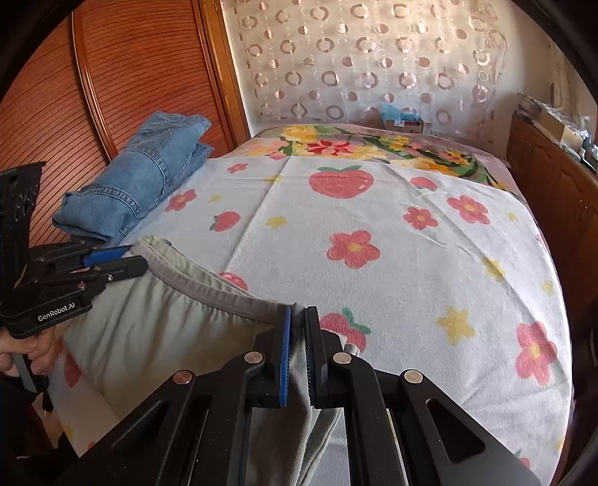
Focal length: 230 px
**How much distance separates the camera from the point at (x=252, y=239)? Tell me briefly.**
The point at (x=252, y=239) has a depth from the camera of 239 millimetres.

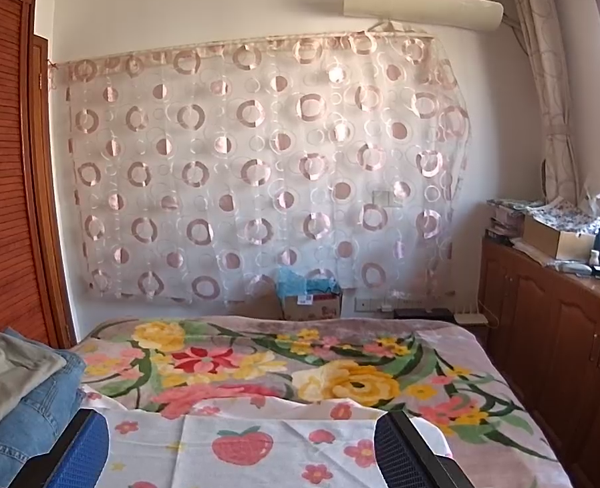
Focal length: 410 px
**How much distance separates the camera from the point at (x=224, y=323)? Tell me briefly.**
The point at (x=224, y=323) has a depth from the camera of 1518 millimetres.

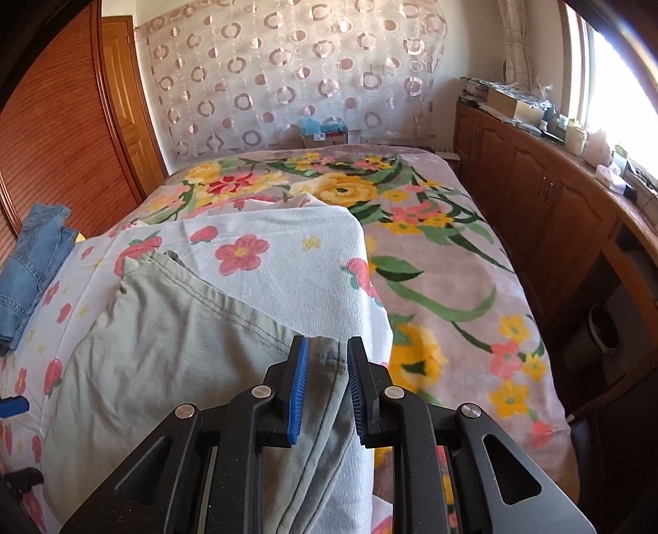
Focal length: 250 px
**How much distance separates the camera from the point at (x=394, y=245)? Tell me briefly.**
The point at (x=394, y=245) has a depth from the camera of 655 millimetres.

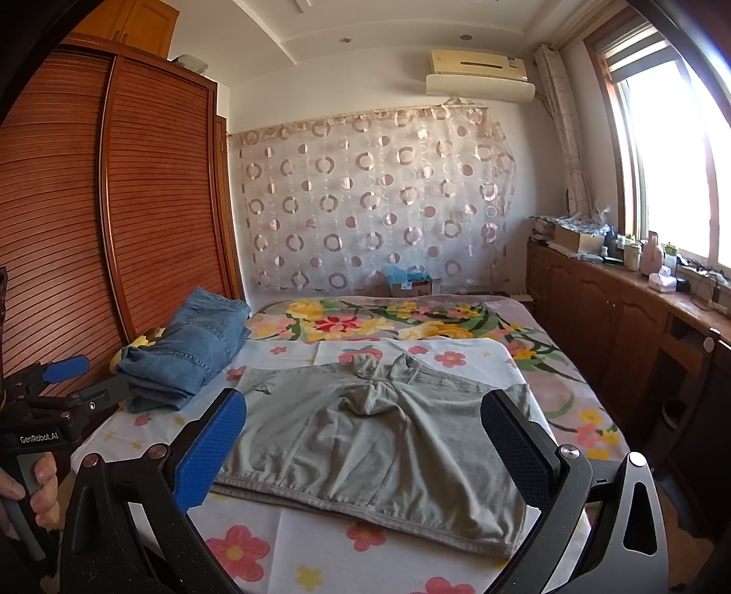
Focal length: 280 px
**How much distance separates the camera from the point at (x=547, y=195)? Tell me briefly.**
The point at (x=547, y=195) has a depth from the camera of 1824 millimetres.

